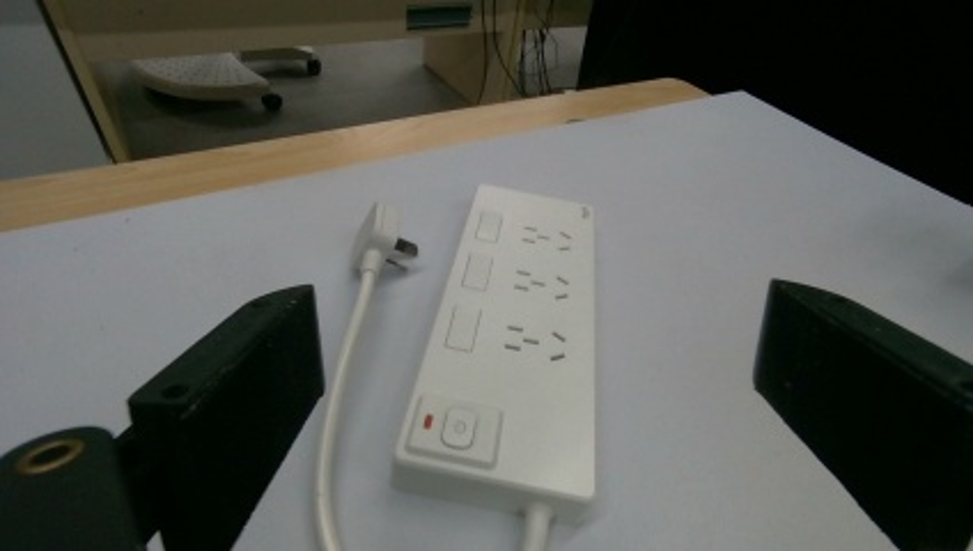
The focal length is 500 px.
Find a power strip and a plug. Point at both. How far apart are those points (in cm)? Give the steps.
Power strip: at (494, 448), depth: about 21.1 cm
Plug: at (379, 244), depth: about 29.1 cm
Difference in the image plane: about 11.3 cm
Depth difference = 29.1 - 21.1 = 8.0 cm
Straight-line distance = sqrt(difference in the image plane^2 + depth difference^2) = sqrt(11.3^2 + 8.0^2) = 13.8 cm
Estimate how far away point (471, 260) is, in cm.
29.6
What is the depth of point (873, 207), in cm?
46.3
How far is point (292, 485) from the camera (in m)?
0.214
